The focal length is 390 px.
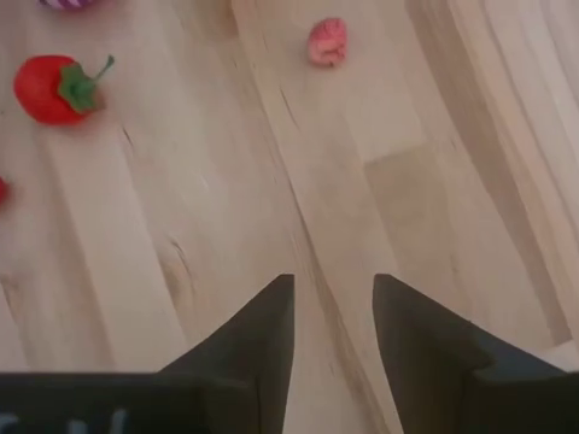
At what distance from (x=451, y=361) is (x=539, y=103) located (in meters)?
0.26

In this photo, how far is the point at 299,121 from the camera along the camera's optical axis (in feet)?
0.81

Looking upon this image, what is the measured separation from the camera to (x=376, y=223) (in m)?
0.25

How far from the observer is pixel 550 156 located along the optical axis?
257 mm

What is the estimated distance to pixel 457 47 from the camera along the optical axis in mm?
256

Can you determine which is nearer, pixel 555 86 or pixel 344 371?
pixel 344 371

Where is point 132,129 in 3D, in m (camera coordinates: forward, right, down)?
(0.245, -0.097, -0.054)

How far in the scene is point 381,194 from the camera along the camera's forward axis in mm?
247

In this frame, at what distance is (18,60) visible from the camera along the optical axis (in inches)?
9.69

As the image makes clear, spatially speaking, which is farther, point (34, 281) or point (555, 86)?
point (555, 86)

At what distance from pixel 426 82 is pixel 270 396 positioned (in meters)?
0.24

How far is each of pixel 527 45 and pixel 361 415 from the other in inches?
10.54

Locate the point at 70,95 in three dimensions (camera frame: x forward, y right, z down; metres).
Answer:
(0.218, -0.120, -0.067)

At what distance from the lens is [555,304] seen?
25.0 cm

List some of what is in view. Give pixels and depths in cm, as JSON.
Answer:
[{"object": "green stem", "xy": [80, 89], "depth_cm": 22.1}]

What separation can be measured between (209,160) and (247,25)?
9.1 centimetres

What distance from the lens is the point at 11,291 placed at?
0.24 metres

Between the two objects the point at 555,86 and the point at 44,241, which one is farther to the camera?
the point at 555,86
